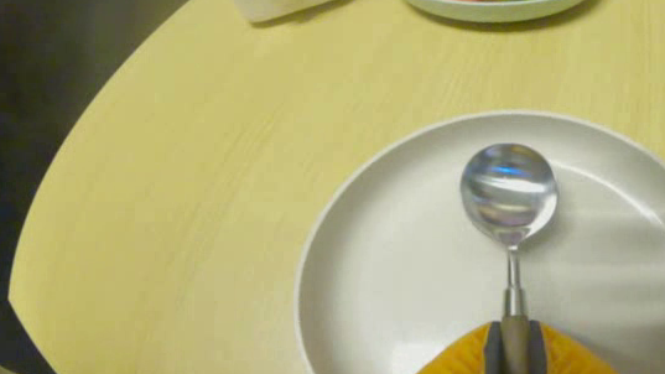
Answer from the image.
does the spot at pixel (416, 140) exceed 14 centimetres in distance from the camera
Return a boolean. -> true
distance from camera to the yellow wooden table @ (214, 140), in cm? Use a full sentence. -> The range from the camera to the yellow wooden table @ (214, 140) is 33.9 centimetres.
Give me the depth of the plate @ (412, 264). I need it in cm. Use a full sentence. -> The plate @ (412, 264) appears at a camera distance of 21.3 centimetres.
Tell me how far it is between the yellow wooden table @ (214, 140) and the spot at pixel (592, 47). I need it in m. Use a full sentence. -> Measured in 3D, the distance from the yellow wooden table @ (214, 140) to the spot at pixel (592, 47) is 0.326 metres.
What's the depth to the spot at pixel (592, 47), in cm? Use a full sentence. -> In this image, the depth of the spot at pixel (592, 47) is roughly 25.8 centimetres.
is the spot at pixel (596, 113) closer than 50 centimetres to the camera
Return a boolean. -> true
